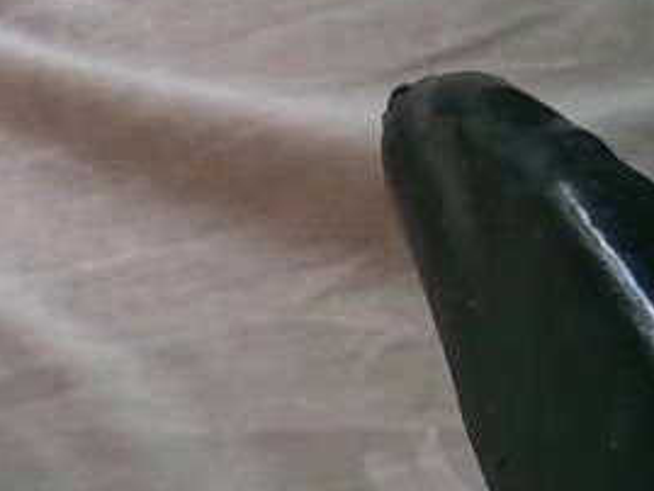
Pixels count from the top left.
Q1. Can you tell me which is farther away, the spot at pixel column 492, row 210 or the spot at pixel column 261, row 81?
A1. the spot at pixel column 261, row 81

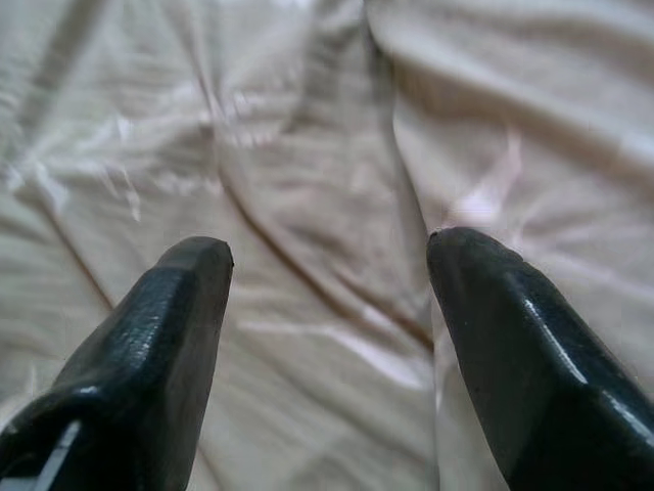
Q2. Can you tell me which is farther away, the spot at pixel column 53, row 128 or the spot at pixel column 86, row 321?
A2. the spot at pixel column 53, row 128

